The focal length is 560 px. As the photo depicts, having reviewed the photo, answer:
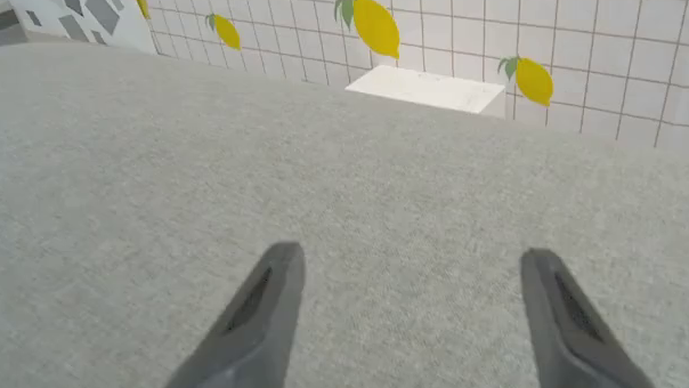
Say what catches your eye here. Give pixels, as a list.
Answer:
- white box [423,90]

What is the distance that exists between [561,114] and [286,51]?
0.500 metres

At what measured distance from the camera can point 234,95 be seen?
32.6cm

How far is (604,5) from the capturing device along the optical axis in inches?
26.09

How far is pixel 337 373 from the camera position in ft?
0.484

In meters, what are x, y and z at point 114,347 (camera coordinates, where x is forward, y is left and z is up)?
(0.166, 0.066, -0.044)

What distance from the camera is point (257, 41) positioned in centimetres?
106.0

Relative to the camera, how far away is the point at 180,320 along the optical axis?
6.76 inches

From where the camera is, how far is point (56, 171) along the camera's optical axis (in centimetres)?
26.6

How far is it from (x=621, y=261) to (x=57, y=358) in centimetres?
17.1

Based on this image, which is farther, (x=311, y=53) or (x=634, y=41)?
(x=311, y=53)

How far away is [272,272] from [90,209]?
6.25 inches

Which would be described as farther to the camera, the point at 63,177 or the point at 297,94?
the point at 297,94

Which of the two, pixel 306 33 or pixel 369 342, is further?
pixel 306 33

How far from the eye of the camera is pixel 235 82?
0.343 metres

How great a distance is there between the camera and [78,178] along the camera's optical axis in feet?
0.843

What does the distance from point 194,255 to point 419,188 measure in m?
0.087

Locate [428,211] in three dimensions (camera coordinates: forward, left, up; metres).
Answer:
(0.205, -0.031, -0.007)
